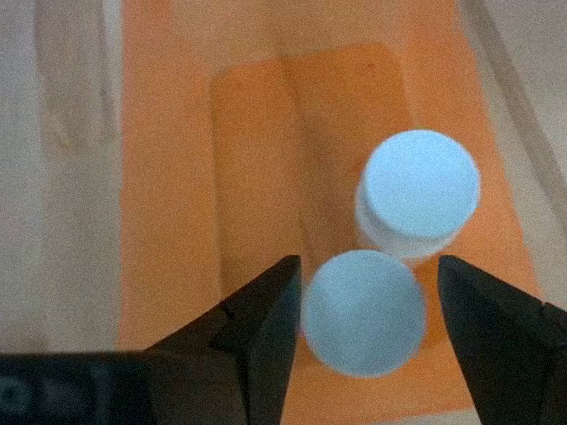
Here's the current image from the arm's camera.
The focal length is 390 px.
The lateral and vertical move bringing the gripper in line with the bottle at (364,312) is 0.4 centimeters to the left and 1.0 centimeters down.
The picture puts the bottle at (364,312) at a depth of 11.0 centimeters.
